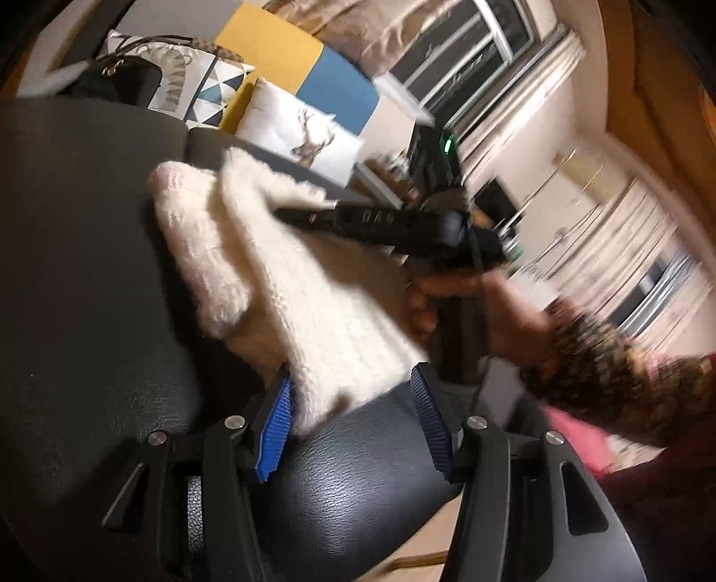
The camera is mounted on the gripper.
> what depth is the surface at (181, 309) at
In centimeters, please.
13.4 cm.
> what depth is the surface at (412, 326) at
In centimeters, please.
20.9 cm.
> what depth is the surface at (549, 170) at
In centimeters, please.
234.3 cm.
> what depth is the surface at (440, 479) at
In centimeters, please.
16.2 cm.
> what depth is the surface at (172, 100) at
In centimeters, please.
47.3 cm.
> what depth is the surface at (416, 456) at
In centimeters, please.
16.7 cm.
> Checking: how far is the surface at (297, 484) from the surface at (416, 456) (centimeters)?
9.5 cm.
